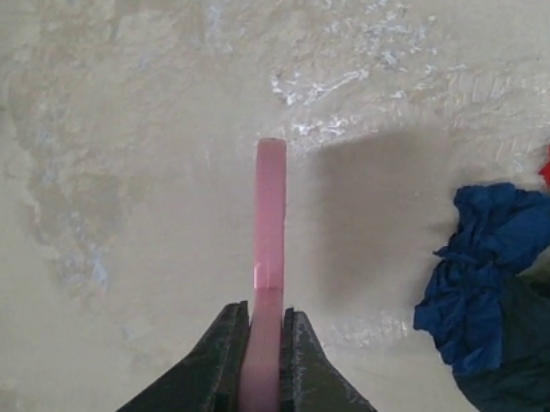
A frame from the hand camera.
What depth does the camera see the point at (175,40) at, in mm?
341

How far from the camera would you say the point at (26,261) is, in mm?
413

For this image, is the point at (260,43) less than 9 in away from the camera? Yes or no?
no

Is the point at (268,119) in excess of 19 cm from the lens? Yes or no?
yes

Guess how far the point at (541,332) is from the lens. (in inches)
10.8

